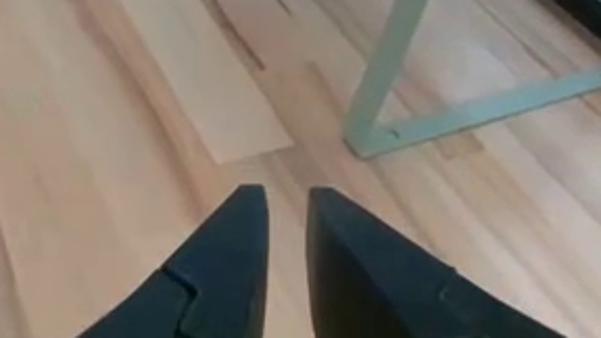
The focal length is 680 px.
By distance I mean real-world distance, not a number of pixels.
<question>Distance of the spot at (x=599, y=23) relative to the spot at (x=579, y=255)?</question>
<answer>It's about 0.204 meters.</answer>
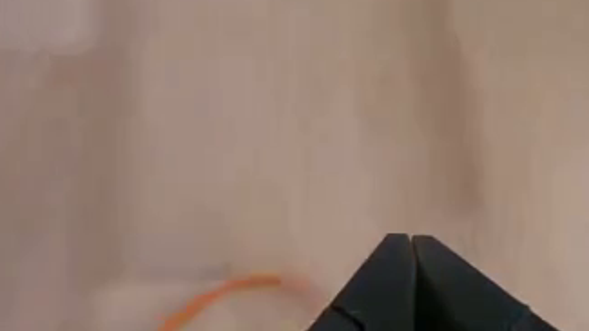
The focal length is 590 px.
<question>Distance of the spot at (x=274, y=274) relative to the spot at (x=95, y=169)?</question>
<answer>It's about 0.066 meters.</answer>
